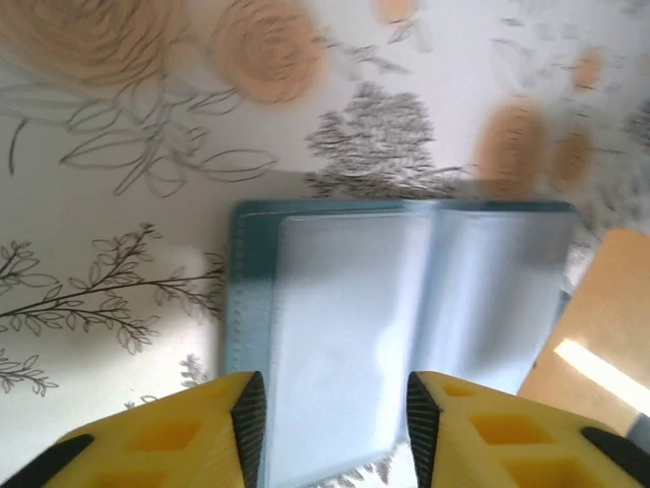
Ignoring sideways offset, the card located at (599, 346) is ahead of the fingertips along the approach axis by 31 mm.
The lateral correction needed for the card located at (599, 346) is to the right.
